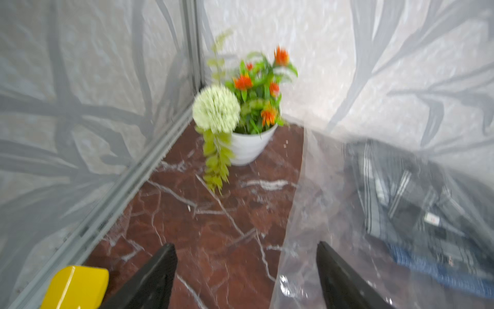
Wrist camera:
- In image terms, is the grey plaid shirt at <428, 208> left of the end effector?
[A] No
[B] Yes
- A
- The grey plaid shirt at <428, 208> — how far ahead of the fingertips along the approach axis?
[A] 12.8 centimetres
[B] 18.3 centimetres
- B
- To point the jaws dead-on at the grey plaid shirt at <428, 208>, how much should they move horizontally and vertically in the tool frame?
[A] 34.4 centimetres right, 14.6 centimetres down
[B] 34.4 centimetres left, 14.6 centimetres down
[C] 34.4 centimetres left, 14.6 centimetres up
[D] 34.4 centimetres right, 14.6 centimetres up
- A
